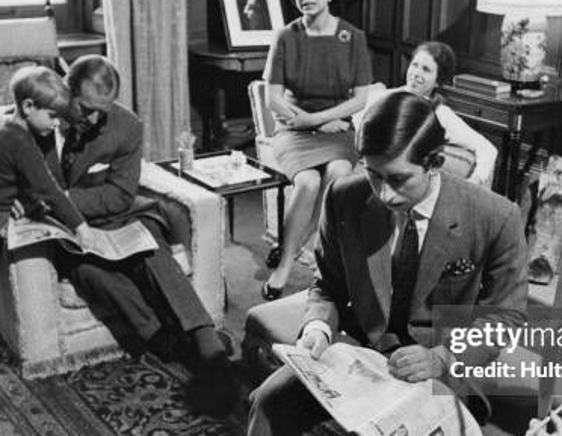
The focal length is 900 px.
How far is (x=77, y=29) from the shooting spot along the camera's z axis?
535 centimetres

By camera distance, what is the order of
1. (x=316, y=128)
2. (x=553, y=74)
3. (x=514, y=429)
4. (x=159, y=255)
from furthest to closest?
(x=553, y=74) → (x=316, y=128) → (x=159, y=255) → (x=514, y=429)

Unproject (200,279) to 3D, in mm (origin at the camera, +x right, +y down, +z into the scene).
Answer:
(-276, 213, 3117)

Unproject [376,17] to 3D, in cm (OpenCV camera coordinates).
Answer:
(59, -124, 552)

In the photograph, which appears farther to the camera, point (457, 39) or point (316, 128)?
point (457, 39)

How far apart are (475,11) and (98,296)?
2818 mm

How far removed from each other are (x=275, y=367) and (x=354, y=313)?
0.53 m

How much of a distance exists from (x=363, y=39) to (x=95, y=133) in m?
1.34

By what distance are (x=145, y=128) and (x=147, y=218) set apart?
6.93ft

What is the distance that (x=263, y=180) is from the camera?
349 cm

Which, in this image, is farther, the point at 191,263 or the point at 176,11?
the point at 176,11

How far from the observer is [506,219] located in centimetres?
194

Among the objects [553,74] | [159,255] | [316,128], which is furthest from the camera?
[553,74]

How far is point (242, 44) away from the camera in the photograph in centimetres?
510

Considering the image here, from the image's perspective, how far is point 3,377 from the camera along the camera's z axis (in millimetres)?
2959

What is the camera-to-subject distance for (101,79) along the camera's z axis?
2921 millimetres

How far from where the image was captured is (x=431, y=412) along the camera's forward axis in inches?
69.6

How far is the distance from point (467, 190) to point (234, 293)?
182cm

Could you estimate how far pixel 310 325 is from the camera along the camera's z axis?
2005 millimetres

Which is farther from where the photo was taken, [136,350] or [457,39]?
[457,39]

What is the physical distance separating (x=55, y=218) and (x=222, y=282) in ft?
2.06

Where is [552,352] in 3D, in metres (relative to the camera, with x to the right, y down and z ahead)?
(0.53, 0.26, 1.71)

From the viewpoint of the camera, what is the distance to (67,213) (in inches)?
113
